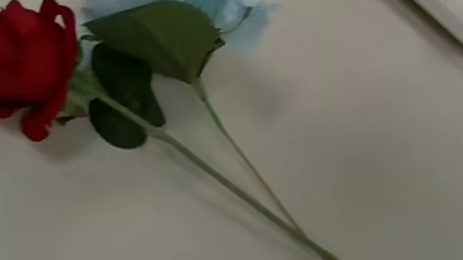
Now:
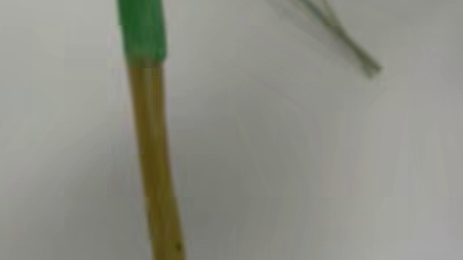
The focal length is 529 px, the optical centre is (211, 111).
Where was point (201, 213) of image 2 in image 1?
out of view
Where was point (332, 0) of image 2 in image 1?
[284, 191]
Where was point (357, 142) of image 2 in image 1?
out of view
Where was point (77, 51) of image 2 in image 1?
out of view
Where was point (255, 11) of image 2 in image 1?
[187, 219]
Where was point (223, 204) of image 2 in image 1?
out of view
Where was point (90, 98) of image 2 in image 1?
out of view
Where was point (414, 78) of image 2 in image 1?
out of view
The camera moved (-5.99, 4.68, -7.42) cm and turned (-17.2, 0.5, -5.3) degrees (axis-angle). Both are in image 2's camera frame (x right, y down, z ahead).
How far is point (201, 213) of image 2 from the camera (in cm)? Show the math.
In image 1: out of view, so can't triangulate
Depth by eye ≈ 36.3 cm
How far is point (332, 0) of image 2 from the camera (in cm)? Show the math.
In image 1: (284, 191)
Lens distortion: small
With the camera's turn undone = (284, 191) rotated by (17.2, -0.5, 5.3) degrees = (279, 37)
Parallax in x = 279 - 332 = -53 px
Pixels from centre = 279 - 211 = 68 px
Depth = (focal length · move right - pixels from centre · move ahead) / parallax = (529 · (-5.99) - 68 · (-7.42)) / (-53) = (-3168.71 - (-504.56)) / (-53) = -2664.15 / (-53) = 50.3 cm
